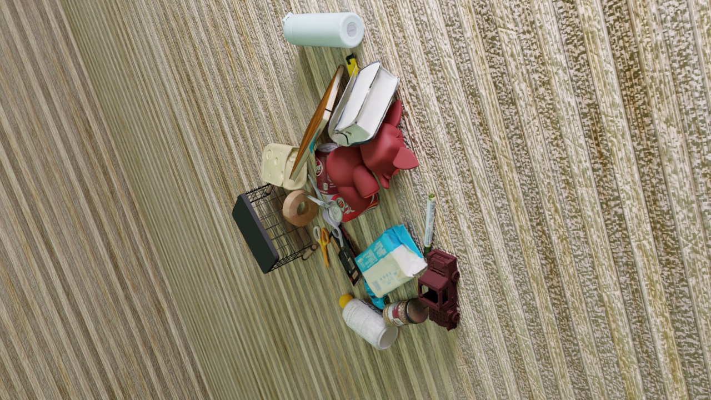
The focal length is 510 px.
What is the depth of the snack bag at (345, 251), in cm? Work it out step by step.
Endpoints: (332, 230), (357, 282)
True size ~ 14.5 cm
Size in the image = sqrt((357 - 332)**2 + (282 - 230)**2) = 58 px
Depth = focal length * true size / size in the image = 510 * 14.5 / 58 = 127.5 cm
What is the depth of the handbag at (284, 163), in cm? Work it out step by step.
Endpoints: (286, 144), (286, 189)
True size ~ 11.8 cm
Size in the image = 189 - 144 = 45 px
Depth = focal length * true size / size in the image = 510 * 11.8 / 45 = 133.7 cm
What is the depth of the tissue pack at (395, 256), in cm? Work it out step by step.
Endpoints: (363, 277), (416, 244)
True size ~ 13.8 cm
Size in the image = sqrt((416 - 363)**2 + (277 - 244)**2) = 62 px
Depth = focal length * true size / size in the image = 510 * 13.8 / 62 = 113.5 cm
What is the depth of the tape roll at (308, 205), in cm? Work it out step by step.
Endpoints: (287, 195), (310, 222)
True size ~ 9.2 cm
Size in the image = sqrt((310 - 287)**2 + (222 - 195)**2) = 35 px
Depth = focal length * true size / size in the image = 510 * 9.2 / 35 = 134.1 cm
